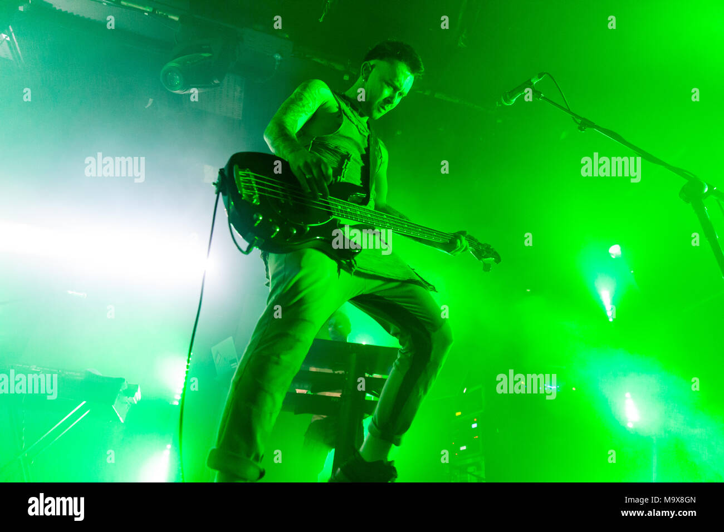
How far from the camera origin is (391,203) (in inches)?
265

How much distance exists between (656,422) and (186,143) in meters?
9.26

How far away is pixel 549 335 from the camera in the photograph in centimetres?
738

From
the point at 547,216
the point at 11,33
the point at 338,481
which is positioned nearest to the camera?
the point at 338,481

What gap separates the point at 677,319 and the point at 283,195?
724cm

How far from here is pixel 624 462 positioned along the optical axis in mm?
6500

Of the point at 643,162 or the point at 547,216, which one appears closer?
the point at 643,162

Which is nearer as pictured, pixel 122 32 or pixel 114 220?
pixel 122 32

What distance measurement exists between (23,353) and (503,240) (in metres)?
7.46

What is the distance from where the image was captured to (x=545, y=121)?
5238 mm

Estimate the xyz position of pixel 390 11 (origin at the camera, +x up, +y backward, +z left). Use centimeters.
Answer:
(294, -432, -32)

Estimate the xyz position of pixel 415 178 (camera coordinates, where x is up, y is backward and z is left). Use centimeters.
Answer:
(150, -639, -92)

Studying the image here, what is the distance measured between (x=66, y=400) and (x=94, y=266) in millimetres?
2264

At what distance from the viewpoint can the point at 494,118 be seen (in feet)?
18.0

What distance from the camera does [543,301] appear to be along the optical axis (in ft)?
23.9

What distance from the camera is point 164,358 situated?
7613mm

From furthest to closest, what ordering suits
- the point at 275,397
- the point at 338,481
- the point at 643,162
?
the point at 643,162 > the point at 338,481 > the point at 275,397

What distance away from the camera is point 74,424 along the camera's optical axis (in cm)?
471

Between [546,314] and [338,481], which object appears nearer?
[338,481]

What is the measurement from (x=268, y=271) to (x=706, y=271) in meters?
6.90

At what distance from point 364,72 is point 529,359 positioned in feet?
19.4

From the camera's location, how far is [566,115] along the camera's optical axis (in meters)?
5.08

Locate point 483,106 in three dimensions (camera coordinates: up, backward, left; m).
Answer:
(2.32, -5.44, -1.76)
